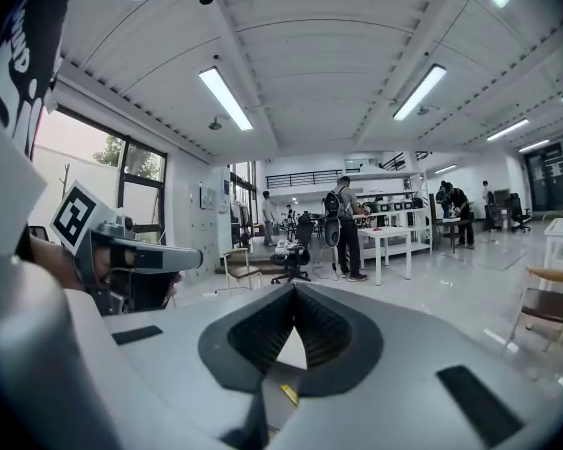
> How much extra distance from the camera does the spot at pixel (164,165) have compared with the spot at pixel (347,216)?
50 cm
> How much extra distance from the camera does the spot at pixel (320,135) have compared with the spot at pixel (162,133)?
95 cm
> How much extra distance from the camera does the spot at pixel (414,186) have compared with the spot at pixel (335,105)?
71 cm
> The spot at pixel (308,92) is how far from the camera?
179 cm
> Estimate, in the real 3D scene, the distance from the spot at pixel (164,165) to the spot at pixel (347,216).
377 cm
